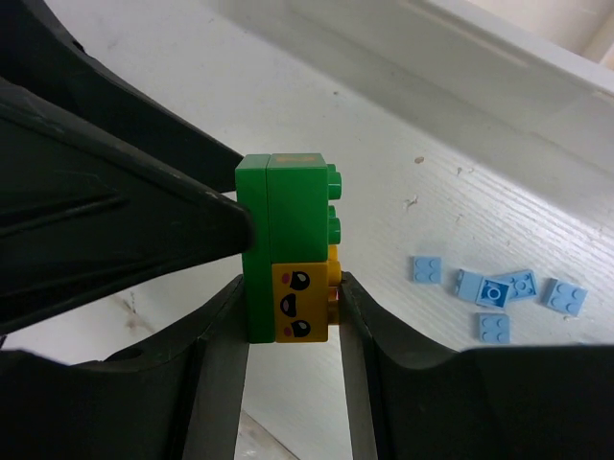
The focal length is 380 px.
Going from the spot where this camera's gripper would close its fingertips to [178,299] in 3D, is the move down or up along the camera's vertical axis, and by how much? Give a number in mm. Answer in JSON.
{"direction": "down", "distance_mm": 29}

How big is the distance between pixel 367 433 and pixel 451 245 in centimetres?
17.7

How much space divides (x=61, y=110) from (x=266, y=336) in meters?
0.09

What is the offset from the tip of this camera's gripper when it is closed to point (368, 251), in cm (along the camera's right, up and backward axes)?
(4.3, 0.7, -9.3)

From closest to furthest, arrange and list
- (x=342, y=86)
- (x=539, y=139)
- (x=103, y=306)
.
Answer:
(x=539, y=139)
(x=342, y=86)
(x=103, y=306)

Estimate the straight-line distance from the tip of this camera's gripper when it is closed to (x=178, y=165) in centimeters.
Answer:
6.6

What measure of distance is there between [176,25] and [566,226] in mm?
295

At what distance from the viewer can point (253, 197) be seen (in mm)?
117

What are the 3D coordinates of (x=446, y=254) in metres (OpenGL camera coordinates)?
(0.084, -0.013, -0.230)

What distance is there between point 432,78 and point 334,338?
172 mm

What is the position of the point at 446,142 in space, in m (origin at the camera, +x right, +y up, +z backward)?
(0.084, 0.055, -0.231)

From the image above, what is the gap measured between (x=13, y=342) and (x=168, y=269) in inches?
11.92

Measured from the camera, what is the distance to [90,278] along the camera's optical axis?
4.00 inches

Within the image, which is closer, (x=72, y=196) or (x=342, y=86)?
(x=72, y=196)

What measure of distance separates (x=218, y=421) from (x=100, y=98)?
12.0 centimetres

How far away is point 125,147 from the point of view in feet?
0.31

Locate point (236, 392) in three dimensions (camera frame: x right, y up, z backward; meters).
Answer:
(-0.021, -0.047, -0.111)

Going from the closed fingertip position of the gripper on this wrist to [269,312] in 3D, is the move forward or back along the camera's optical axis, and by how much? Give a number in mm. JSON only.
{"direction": "back", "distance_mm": 18}

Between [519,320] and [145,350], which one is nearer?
[145,350]

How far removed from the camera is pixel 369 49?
240 mm

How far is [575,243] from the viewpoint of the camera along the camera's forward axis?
0.21 metres

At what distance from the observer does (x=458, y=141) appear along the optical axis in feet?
0.75

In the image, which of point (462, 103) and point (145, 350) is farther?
point (462, 103)

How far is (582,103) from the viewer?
0.15 metres

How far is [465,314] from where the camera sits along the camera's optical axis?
227mm

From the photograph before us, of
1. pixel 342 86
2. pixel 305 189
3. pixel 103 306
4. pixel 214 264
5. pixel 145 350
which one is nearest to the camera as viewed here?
pixel 145 350

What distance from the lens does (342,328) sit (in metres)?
0.12
